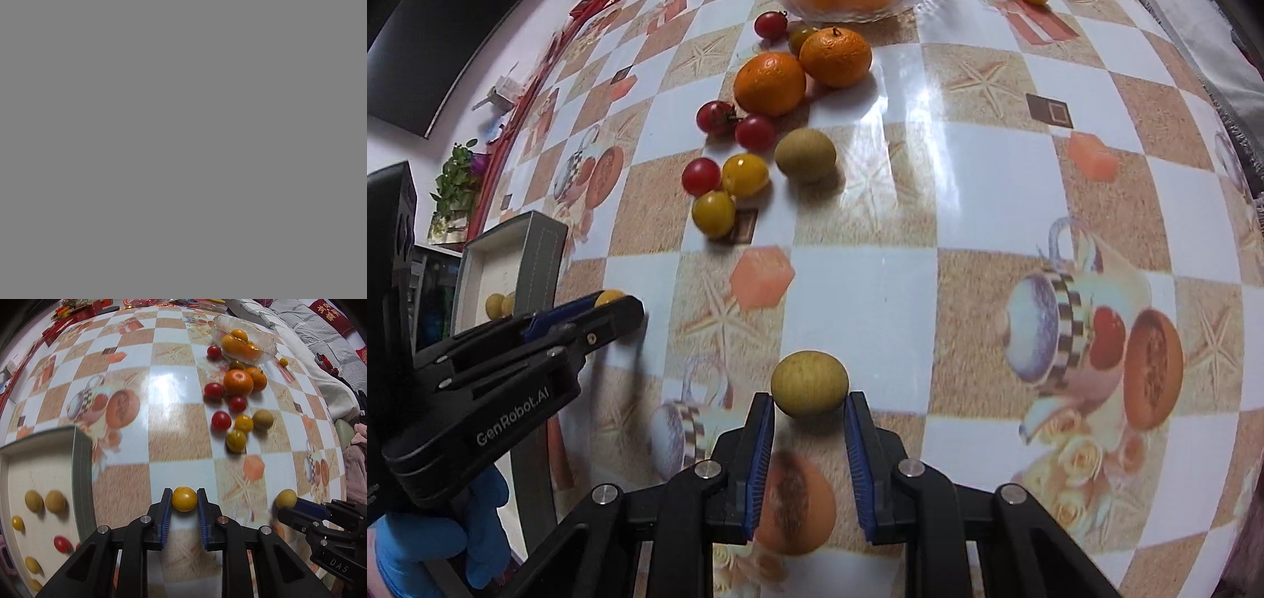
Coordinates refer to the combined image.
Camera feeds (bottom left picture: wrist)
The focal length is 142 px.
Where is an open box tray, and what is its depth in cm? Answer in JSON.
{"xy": [81, 460], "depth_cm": 10.3}
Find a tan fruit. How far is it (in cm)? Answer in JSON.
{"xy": [263, 418], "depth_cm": 14.0}
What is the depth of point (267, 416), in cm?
14.0
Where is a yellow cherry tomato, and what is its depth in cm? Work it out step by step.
Location: (185, 500)
Opposite edges: (184, 486), (184, 512)
Size in pixels = 512 − 486 = 26 px
Actual size ≈ 2.2 cm
Depth = focal length × actual size ÷ size in pixels = 142 × 2.2 ÷ 26 = 12.0 cm
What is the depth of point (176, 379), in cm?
16.0
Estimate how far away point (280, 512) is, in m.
0.116
